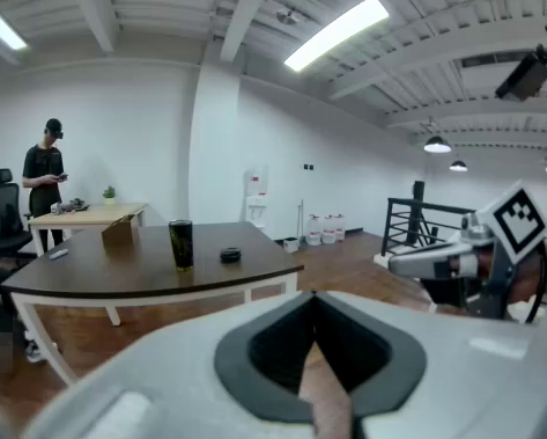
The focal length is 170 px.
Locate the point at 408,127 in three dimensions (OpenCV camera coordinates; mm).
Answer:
(3487, -2404, 3345)

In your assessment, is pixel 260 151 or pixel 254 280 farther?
pixel 260 151

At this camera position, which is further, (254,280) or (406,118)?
(406,118)

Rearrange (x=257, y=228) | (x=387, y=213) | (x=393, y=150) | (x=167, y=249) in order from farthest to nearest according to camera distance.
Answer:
(x=393, y=150), (x=387, y=213), (x=257, y=228), (x=167, y=249)

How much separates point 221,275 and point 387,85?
345.7 cm

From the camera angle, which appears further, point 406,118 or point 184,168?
point 406,118

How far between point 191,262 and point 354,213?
135.05 inches

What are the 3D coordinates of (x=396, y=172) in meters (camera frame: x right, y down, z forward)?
(3.104, -1.199, 3.653)

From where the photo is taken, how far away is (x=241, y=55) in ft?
5.639

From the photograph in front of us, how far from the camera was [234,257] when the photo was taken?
70.2 cm

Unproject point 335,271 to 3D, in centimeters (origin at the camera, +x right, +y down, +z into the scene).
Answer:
(75.8, 65.9, 203.0)

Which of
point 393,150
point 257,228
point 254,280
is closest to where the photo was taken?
point 254,280

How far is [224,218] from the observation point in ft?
7.484

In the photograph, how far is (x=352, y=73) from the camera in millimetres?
1881

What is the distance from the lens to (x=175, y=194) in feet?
6.978

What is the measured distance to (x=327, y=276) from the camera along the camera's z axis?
1.927 metres

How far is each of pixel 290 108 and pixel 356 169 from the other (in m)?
1.779

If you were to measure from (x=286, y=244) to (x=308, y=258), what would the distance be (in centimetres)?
38.1

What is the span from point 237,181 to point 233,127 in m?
0.724

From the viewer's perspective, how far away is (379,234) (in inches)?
155.48

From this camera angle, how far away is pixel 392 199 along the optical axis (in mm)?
2003

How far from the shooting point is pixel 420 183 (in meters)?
2.291

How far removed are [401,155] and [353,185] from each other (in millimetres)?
2048
